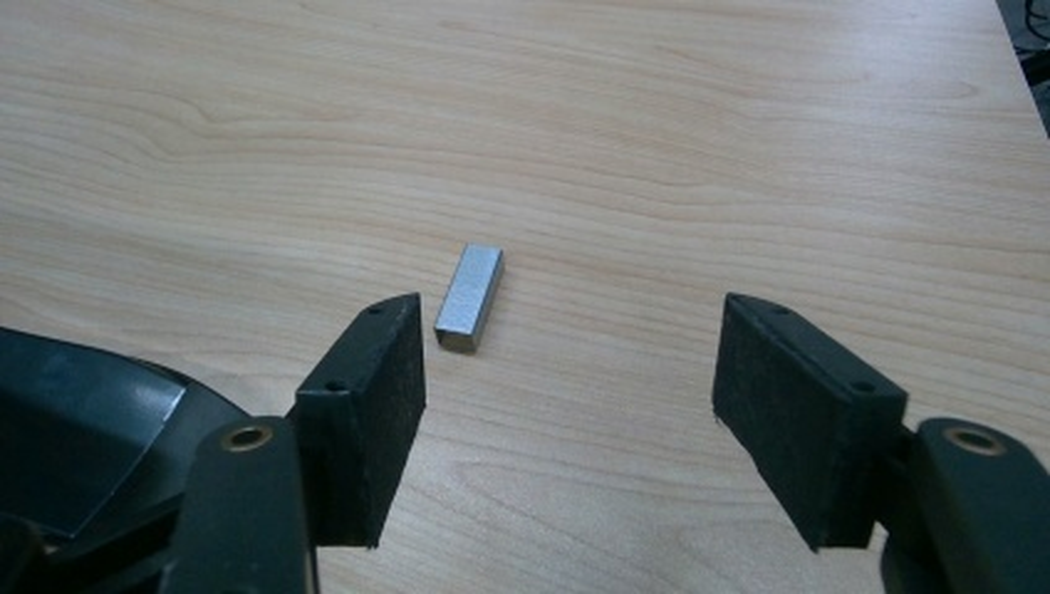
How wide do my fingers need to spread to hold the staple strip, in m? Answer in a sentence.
That'd be about 0.014 m.
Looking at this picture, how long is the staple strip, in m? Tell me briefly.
Estimated 0.037 m.
